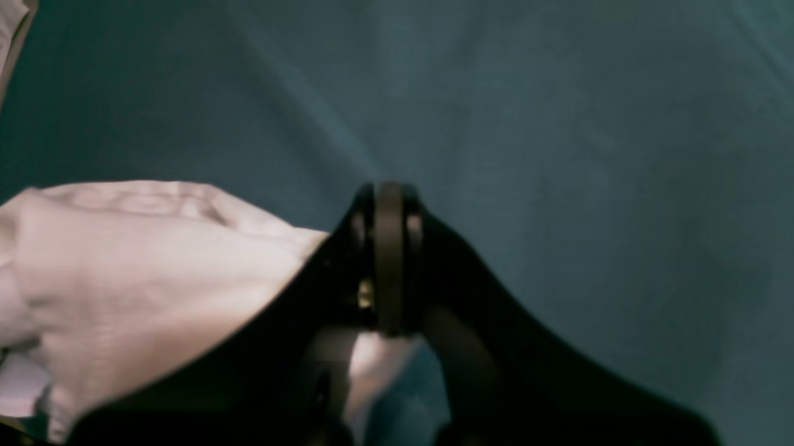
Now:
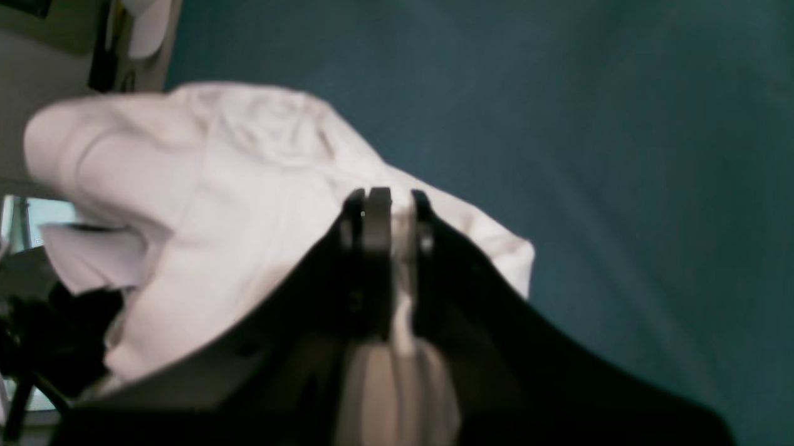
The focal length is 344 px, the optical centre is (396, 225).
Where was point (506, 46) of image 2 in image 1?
[378, 153]
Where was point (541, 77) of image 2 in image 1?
[407, 178]
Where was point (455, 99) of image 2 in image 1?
[342, 192]
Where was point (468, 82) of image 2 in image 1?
[351, 178]
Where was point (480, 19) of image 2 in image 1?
[355, 129]
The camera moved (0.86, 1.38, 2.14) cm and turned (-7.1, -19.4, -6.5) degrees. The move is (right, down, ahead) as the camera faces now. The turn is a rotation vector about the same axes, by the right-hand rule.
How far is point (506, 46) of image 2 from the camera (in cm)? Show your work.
Same point in image 1: (378, 153)
Lens distortion: small
Without the rotation = (378, 153) rotated by (7.1, 19.4, 6.5) degrees = (510, 108)
Shift in y = 108 − 46 = 62 px
Pixels from centre = 108 − 225 = -117 px
Depth = (focal length × move down − pixels from centre × move ahead) / shift = (344 × 1.38 − (-117) × 2.14) / 62 = (474.72 − (-250.38)) / 62 = 725.1 / 62 = 11.7 cm
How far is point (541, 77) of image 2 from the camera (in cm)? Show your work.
Same point in image 1: (407, 178)
Lens distortion: small
Without the rotation = (407, 178) rotated by (7.1, 19.4, 6.5) degrees = (540, 137)
Shift in y = 137 − 77 = 60 px
Pixels from centre = 137 − 225 = -88 px
Depth = (focal length × move down − pixels from centre × move ahead) / shift = (344 × 1.38 − (-88) × 2.14) / 60 = (474.72 − (-188.32)) / 60 = 663.04 / 60 = 11.1 cm
